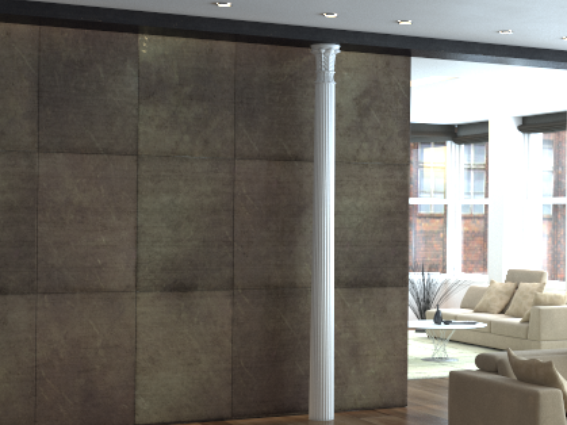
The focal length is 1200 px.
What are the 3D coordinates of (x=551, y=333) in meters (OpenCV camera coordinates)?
(2.98, 1.35, 13.15)

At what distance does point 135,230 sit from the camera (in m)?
8.99

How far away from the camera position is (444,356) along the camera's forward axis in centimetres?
1330

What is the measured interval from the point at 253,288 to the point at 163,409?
1136 millimetres

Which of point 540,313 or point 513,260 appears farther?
point 513,260

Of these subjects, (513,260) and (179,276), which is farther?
(513,260)

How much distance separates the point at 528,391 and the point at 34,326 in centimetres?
369

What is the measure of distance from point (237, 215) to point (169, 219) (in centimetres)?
54

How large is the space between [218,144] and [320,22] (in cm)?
122

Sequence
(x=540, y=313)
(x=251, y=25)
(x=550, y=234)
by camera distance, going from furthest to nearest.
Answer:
(x=550, y=234), (x=540, y=313), (x=251, y=25)

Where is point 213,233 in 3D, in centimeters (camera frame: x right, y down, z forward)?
(-53, 16, 922)

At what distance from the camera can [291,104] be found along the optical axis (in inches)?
373

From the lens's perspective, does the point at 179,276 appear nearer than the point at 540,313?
Yes

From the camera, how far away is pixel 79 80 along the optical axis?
8822 millimetres

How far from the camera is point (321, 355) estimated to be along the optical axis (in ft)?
30.3

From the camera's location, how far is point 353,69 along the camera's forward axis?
31.8ft

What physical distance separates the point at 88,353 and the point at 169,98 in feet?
6.47

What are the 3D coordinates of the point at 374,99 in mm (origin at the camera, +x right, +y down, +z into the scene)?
(740, -920, 9749)

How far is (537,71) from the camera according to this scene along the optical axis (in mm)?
11410

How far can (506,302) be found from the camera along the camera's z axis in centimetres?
1459

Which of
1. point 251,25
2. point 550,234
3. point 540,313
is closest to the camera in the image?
point 251,25

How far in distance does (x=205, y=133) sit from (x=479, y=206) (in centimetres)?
913

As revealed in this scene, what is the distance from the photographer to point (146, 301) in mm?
9023
